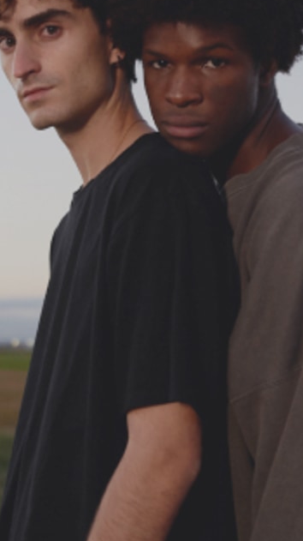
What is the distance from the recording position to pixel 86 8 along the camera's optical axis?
2.19m

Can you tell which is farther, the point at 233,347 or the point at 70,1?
the point at 70,1

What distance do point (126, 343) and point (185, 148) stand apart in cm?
40

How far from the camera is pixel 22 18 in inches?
85.9

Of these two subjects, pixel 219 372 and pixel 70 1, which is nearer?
pixel 219 372

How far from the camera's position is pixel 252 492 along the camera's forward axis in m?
1.83

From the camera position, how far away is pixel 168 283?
1830mm

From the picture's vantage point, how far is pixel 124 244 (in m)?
1.87

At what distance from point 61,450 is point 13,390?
3281cm

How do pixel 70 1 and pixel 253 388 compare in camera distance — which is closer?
pixel 253 388

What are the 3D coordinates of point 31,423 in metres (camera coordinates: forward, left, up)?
(2.06, 0.20, -0.25)

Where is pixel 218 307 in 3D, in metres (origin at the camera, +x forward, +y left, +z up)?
(1.83, -0.10, -0.05)

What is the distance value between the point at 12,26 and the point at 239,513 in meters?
0.94

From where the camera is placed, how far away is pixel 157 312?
1.82 meters

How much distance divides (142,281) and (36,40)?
55 centimetres

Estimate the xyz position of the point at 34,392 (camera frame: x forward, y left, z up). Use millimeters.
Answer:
(2091, 195, -203)

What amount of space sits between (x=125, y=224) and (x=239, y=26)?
0.45 m

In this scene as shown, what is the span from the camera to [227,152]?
209cm

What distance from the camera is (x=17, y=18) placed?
2.19 metres

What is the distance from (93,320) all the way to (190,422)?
0.22m

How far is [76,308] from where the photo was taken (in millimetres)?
1971
